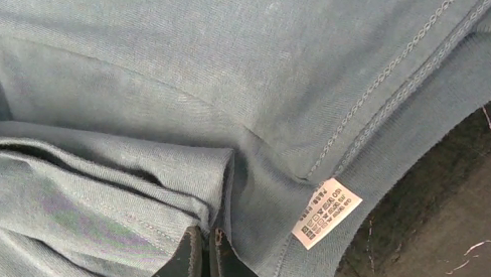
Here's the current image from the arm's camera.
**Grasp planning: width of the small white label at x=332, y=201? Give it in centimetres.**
1.4 cm

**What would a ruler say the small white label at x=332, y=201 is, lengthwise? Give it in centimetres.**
2.6 cm

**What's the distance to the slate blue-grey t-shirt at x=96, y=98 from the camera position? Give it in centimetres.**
16.1 cm

